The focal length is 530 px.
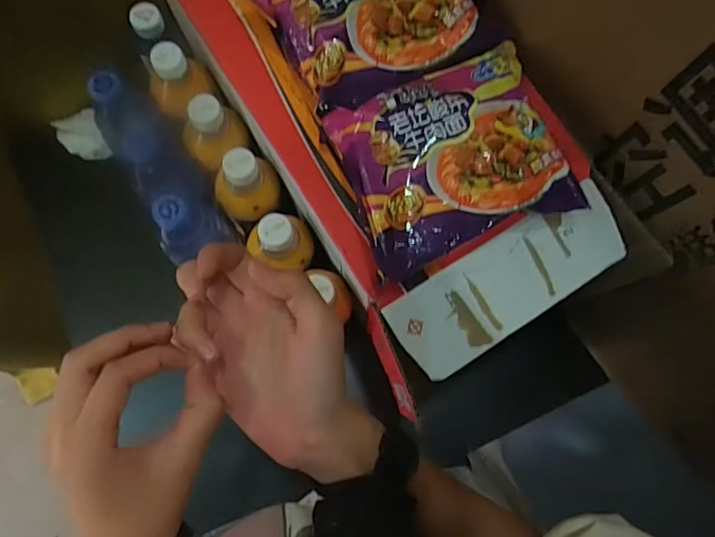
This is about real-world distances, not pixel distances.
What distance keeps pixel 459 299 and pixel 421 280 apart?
34 millimetres

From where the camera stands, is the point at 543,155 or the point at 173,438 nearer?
the point at 173,438

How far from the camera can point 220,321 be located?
1.024 feet

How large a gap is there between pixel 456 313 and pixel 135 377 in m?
0.240

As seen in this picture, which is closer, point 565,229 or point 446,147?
point 446,147

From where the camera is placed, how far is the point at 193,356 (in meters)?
0.281

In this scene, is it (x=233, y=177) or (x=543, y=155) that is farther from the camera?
(x=233, y=177)

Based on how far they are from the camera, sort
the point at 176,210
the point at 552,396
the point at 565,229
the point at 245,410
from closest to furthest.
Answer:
the point at 245,410 < the point at 565,229 < the point at 176,210 < the point at 552,396

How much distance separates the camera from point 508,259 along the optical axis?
420mm

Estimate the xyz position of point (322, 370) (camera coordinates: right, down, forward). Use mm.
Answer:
(-19, 55, 283)

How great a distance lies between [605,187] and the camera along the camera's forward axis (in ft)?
1.423

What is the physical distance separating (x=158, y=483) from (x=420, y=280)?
0.753 ft

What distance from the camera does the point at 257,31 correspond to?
1.462 feet

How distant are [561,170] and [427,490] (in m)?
0.243

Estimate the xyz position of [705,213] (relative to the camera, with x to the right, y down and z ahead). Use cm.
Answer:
(25.1, -3.9, 37.9)

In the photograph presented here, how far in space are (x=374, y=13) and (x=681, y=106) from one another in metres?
0.226

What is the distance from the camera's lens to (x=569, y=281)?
429mm

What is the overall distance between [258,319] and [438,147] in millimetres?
181

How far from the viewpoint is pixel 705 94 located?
32.2 centimetres

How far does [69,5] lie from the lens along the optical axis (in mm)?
624

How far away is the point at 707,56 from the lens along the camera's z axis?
1.011 feet

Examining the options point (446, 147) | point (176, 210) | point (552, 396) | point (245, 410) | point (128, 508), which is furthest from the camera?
point (552, 396)

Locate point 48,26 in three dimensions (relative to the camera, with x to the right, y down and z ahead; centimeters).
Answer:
(-37.0, -28.9, 63.0)
